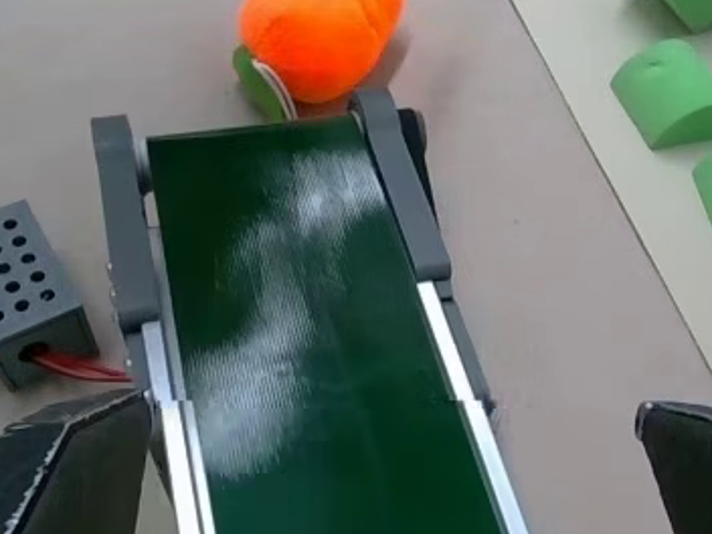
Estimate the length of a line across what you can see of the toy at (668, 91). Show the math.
Physical span ≈ 5.4 cm
Endpoints: (643, 52), (701, 140)
Span in the image = √((701 − 643)² + (140 − 52)²) = 105 px
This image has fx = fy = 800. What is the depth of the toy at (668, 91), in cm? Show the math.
Depth = focal length × physical span ÷ span in the image = 800 × 5.4 ÷ 105 = 41.1 cm
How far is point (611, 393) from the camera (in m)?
0.322
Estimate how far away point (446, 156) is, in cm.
38.4
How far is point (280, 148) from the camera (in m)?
0.301
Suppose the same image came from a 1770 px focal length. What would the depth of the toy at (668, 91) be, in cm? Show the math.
Depth = focal length × physical span ÷ span in the image = 1770 × 5.4 ÷ 105 = 91.0 cm
